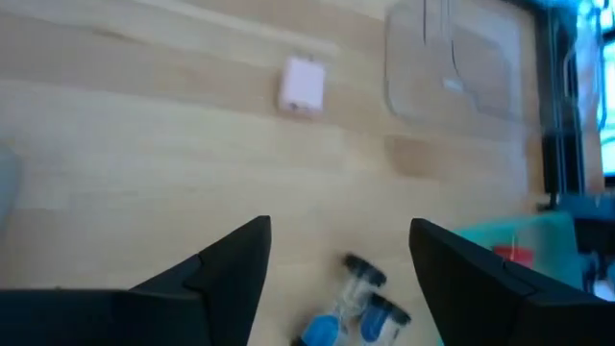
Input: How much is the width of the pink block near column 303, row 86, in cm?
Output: Somewhere near 4.1 centimetres.
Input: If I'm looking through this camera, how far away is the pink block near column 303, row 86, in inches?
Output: About 11.6 inches from the camera.
